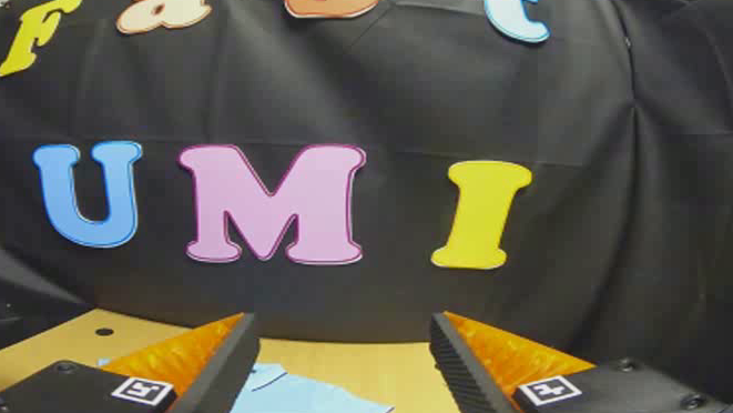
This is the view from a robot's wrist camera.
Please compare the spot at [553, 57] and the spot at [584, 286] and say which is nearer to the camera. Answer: spot at [553, 57]
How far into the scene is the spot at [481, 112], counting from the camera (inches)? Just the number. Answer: 25.3
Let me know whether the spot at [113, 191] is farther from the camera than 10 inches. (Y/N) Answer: Y.
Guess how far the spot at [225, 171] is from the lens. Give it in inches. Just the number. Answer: 25.8
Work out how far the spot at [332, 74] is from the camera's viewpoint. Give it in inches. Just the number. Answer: 24.5
